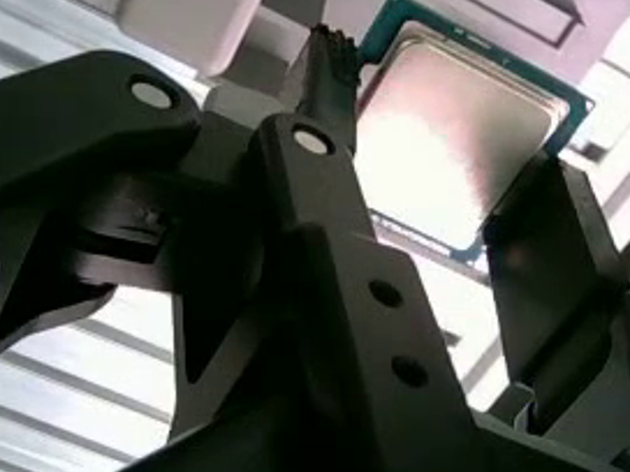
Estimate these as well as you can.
| the point at 614,72 z distance from camera | 37.2 cm |
| the point at 79,352 distance from lens | 47.4 cm |
| farther from camera (the point at 93,429 vs the point at 167,12) | The point at 93,429 |
| the point at 281,15 vs the point at 75,75 depth delta | 21.2 cm |
| the point at 5,306 camera range | 11.2 cm |
